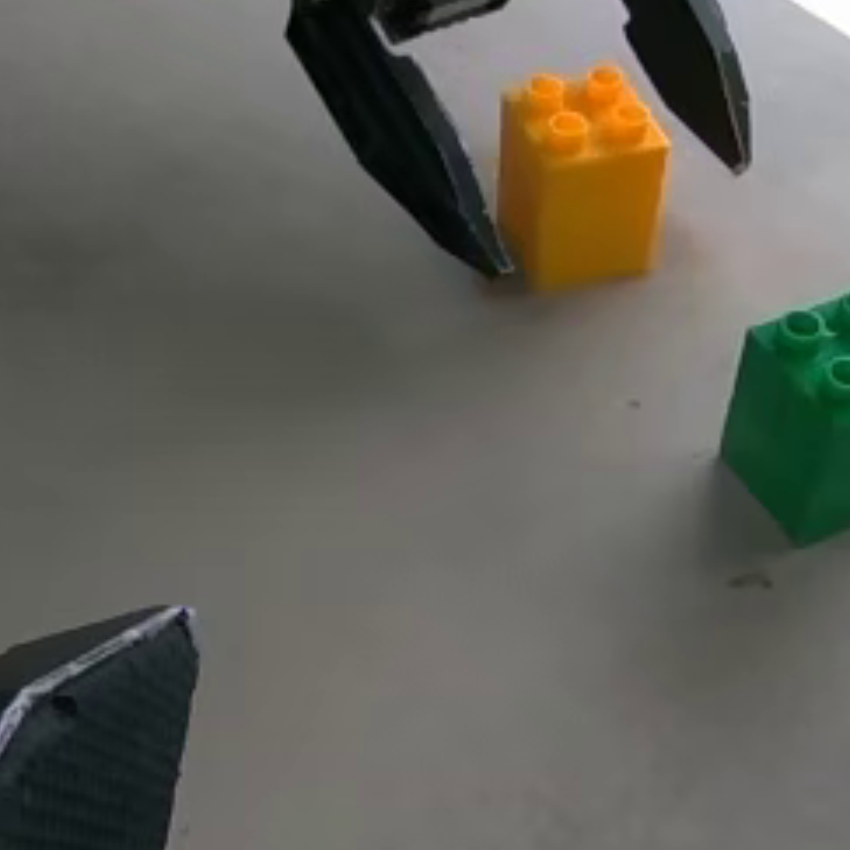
measured distance the yellow cube @ column 585, row 145 to the green cube @ column 841, row 390:
86 mm
the yellow cube @ column 585, row 145 measured width:
37 mm
